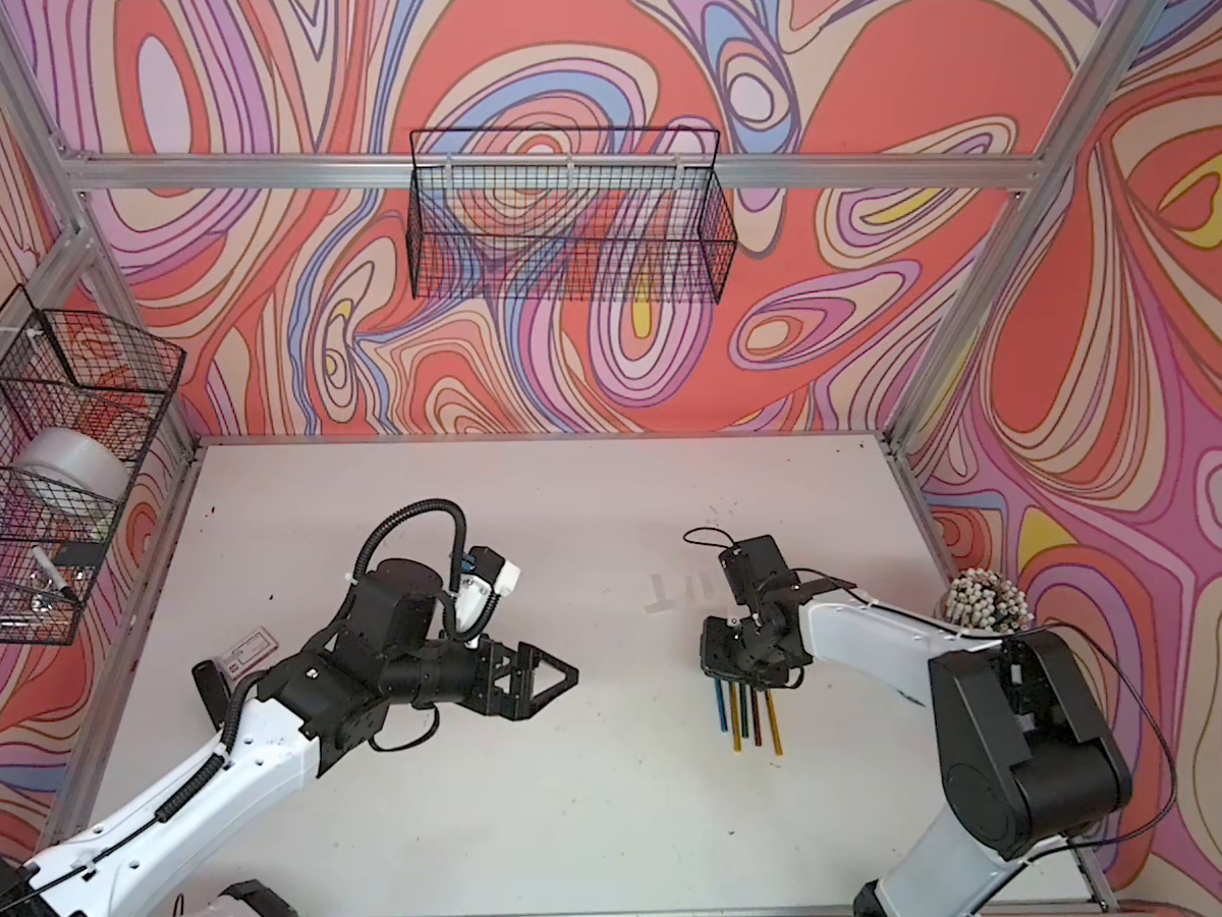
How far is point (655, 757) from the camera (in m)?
0.90
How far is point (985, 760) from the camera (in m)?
0.48
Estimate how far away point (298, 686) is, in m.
0.56
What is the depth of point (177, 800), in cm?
46.3
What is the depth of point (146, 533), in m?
1.15
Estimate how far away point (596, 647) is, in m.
1.00
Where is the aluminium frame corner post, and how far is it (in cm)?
(184, 432), 122.3 cm
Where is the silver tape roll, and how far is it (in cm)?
(82, 476), 73.9 cm
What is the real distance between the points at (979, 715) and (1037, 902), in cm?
52.1
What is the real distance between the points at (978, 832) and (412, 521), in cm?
45.0
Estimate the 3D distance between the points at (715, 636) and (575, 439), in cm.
48.3
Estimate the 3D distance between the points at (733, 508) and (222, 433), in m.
0.84
